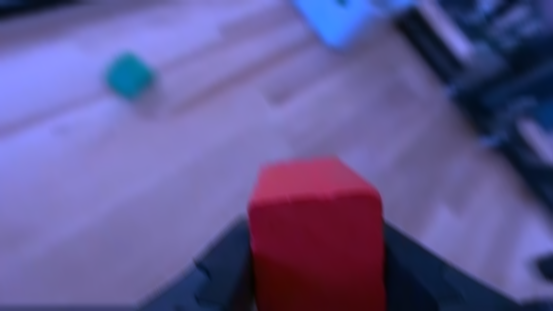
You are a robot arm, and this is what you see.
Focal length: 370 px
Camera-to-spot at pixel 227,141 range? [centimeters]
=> It's about 37 cm away.
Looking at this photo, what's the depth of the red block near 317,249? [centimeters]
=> It's 8 cm away.
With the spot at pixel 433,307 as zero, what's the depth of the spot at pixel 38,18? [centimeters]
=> About 27 cm further away.
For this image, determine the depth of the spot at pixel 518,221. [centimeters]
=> The depth is 55 cm.
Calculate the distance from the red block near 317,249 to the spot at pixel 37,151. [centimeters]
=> The distance is about 28 cm.
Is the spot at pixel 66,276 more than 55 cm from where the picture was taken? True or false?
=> False
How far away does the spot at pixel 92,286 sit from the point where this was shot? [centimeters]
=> Depth: 26 cm.
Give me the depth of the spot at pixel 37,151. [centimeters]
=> About 28 cm.
